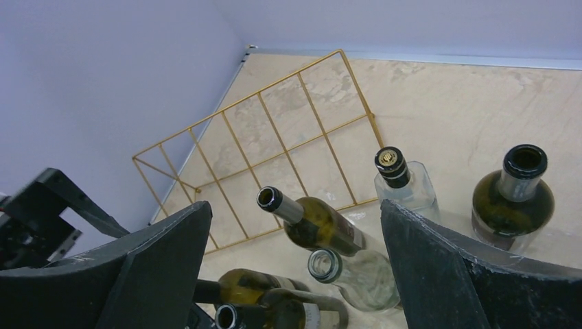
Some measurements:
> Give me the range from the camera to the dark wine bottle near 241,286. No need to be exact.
407mm
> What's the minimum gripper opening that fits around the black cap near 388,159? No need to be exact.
28mm
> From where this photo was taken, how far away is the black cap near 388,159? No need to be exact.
303mm
